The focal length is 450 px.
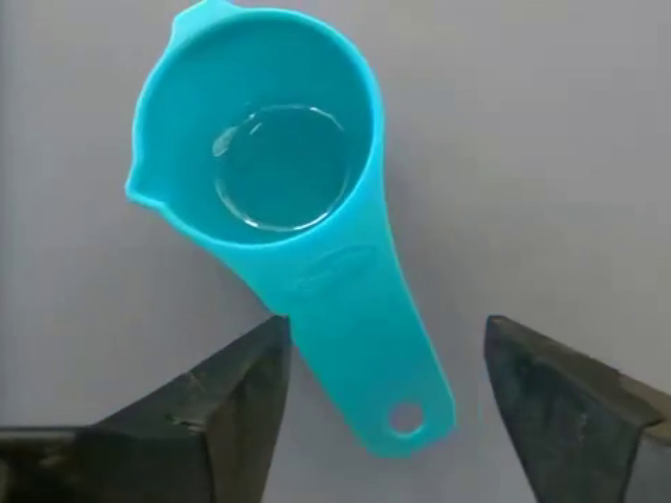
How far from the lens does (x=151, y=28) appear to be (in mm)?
190

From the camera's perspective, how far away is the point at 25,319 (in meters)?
0.19

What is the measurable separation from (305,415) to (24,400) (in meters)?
0.12

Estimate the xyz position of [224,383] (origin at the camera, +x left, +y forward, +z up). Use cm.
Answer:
(1.7, 7.1, -2.1)

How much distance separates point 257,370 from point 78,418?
0.466 ft

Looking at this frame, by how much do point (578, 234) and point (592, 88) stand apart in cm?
5.3

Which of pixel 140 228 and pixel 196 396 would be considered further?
pixel 140 228

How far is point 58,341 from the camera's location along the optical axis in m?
0.18

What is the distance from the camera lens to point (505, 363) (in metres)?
0.09

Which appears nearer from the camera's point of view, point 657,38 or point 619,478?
point 619,478

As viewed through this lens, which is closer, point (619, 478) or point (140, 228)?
point (619, 478)

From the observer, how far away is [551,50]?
0.16m

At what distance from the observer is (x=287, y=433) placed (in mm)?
167

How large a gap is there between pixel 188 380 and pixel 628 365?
14.7 centimetres

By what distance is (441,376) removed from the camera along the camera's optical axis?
0.15 m

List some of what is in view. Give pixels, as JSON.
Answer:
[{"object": "teal cup", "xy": [267, 168]}]

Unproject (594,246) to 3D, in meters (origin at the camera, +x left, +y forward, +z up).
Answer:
(-0.091, 0.155, 0.002)

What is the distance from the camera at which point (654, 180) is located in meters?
0.15
